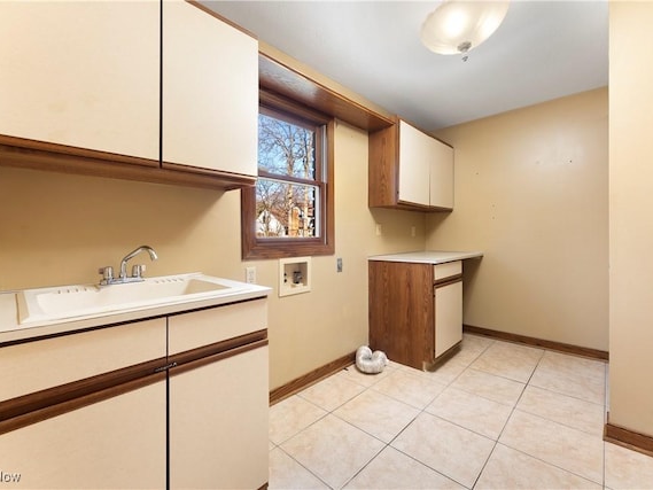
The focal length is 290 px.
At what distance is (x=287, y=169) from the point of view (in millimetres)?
2134

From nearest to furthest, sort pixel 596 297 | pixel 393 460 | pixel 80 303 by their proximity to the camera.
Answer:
pixel 80 303 < pixel 393 460 < pixel 596 297

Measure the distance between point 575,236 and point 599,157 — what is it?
69 cm

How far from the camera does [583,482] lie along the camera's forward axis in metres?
1.28

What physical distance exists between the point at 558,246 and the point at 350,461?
2.63 meters

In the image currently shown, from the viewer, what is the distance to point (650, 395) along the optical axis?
57.6 inches

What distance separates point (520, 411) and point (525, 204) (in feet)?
6.35

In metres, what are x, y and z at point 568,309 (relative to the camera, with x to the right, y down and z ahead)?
(2.19, 0.58, 2.69)

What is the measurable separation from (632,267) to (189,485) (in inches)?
85.9

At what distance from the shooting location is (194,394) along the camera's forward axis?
1025 mm

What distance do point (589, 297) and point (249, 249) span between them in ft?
9.56

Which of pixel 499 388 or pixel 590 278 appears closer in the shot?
pixel 499 388

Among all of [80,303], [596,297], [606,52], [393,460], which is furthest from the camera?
[596,297]

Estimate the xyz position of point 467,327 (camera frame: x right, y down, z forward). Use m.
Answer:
(1.57, 0.92, 3.28)

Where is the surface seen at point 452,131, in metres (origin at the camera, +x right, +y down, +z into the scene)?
(1.42, -1.28, 3.34)

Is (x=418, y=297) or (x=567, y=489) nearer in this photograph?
(x=567, y=489)

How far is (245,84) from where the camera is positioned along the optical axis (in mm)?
1369

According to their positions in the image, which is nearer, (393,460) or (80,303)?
(80,303)

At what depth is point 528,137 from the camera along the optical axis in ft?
9.36

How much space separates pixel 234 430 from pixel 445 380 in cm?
167

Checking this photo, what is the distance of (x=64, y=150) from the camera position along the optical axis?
0.94 meters

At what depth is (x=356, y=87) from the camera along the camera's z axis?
241 cm

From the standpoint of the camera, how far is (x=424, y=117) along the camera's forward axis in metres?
3.13
